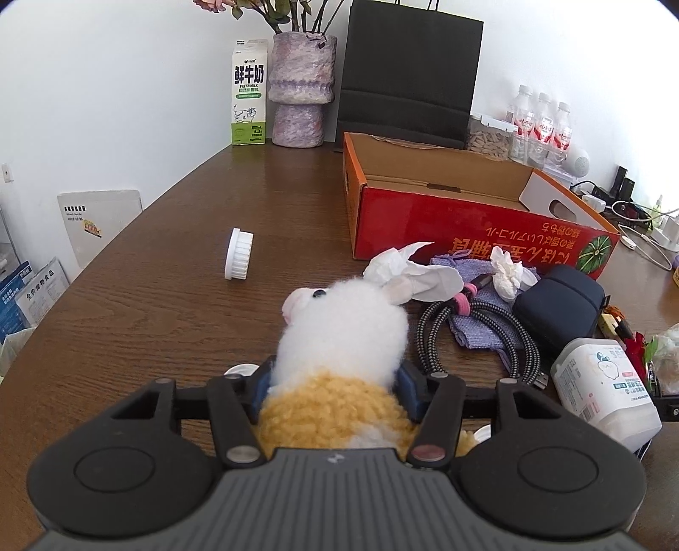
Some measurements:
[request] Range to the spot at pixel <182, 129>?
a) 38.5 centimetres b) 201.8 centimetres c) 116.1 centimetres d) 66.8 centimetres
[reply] d
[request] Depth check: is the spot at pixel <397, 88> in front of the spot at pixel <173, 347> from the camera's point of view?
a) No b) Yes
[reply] a
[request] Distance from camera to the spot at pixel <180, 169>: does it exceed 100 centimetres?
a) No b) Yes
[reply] a
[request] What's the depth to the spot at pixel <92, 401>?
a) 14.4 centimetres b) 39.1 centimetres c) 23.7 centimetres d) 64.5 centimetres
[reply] a
